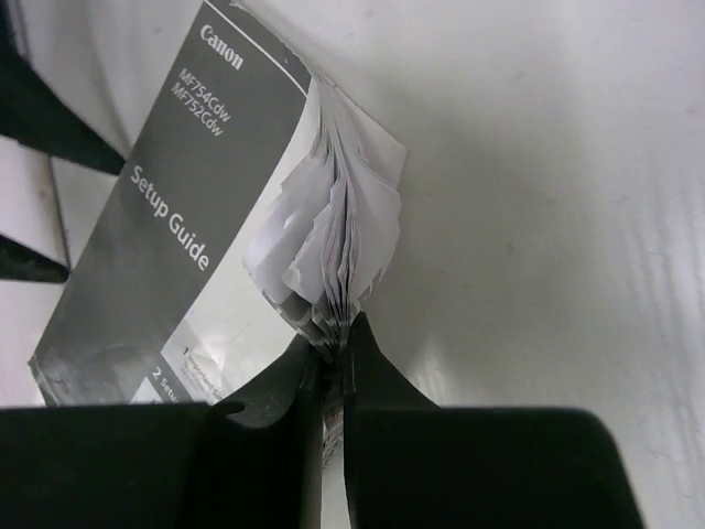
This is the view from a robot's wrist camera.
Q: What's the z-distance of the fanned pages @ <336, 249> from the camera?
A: That's 4.4in.
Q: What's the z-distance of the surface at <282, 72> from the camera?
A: That's 6.8in.
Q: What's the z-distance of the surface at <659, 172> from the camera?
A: That's 5.0in.
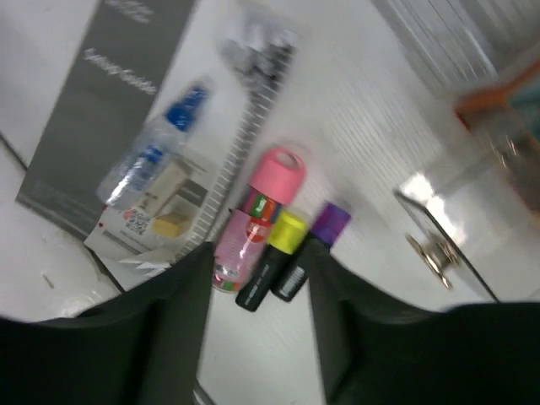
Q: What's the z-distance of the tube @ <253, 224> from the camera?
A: That's 11.1in.
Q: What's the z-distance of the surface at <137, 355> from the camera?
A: That's 2.6in.
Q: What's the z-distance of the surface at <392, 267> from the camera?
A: That's 12.7in.
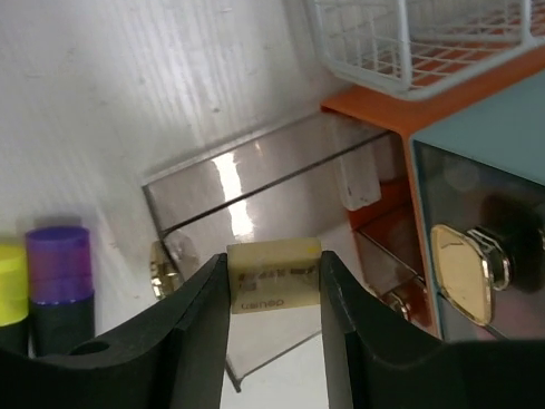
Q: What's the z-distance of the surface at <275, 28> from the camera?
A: That's 8.3in.
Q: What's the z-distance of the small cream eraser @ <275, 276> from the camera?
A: That's 5.5in.
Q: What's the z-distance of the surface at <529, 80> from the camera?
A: That's 6.8in.
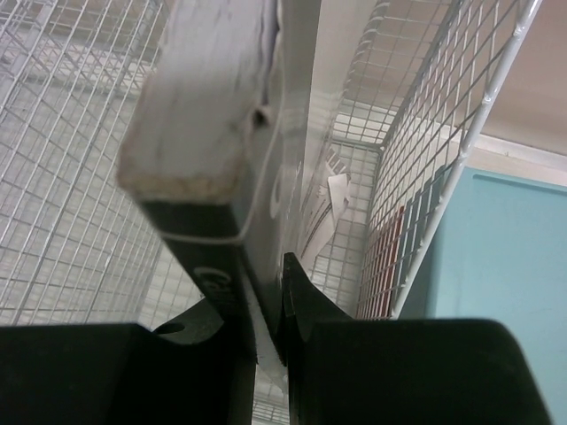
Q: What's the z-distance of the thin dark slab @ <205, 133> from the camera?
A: That's 1.8in.
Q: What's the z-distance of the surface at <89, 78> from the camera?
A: That's 14.7in.
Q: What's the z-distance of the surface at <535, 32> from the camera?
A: That's 9.4in.
